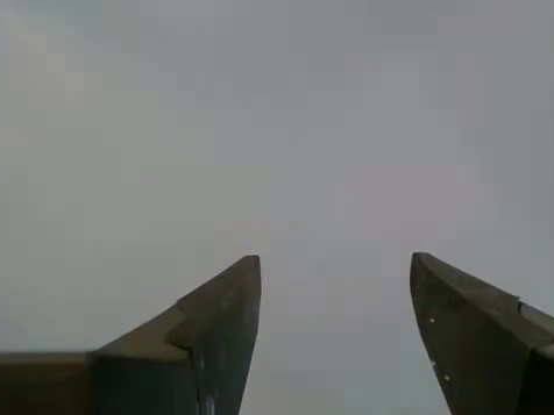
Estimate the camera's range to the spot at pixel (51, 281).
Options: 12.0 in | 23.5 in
12.0 in
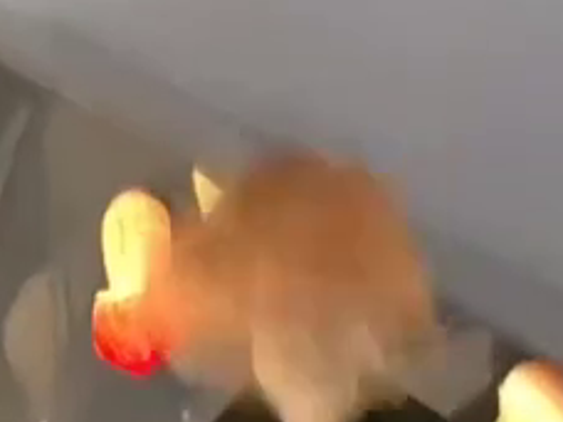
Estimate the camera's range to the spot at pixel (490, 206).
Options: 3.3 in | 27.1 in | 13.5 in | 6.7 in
6.7 in
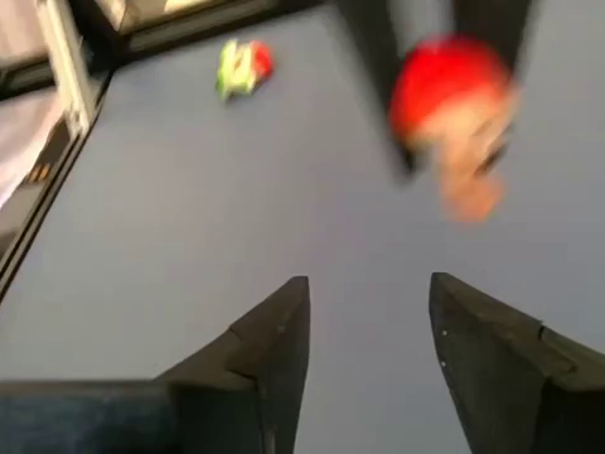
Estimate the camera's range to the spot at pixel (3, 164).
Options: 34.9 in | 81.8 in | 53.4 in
81.8 in
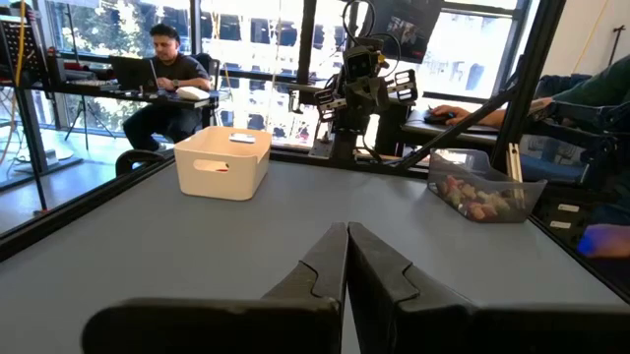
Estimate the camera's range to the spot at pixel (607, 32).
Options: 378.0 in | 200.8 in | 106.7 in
106.7 in
